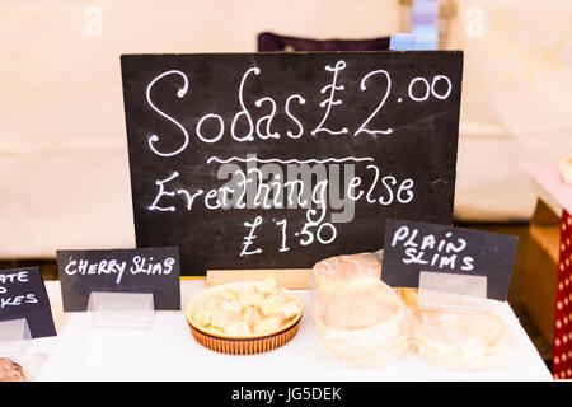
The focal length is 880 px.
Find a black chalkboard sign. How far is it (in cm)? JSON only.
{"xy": [289, 150], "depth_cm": 109.6}
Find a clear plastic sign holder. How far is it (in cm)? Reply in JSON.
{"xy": [453, 291], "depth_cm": 102.3}
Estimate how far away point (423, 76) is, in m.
1.077
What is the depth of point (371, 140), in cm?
109.8
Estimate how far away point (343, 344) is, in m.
0.946
